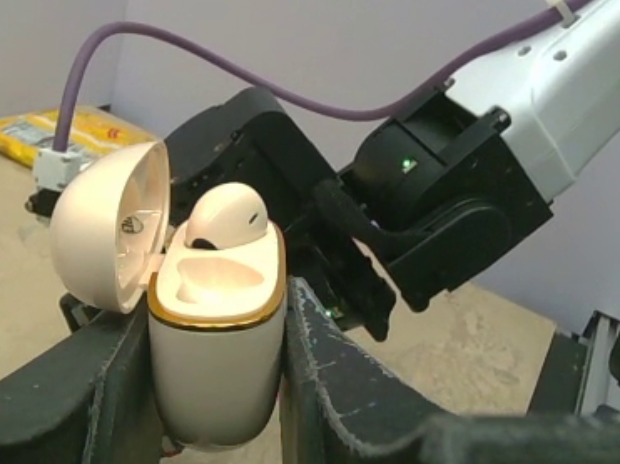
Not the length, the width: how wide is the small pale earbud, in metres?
0.015 meters.

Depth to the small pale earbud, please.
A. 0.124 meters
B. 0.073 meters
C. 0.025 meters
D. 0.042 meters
A.

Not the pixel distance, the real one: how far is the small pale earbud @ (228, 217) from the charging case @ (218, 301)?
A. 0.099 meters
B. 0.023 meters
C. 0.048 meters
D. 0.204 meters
B.

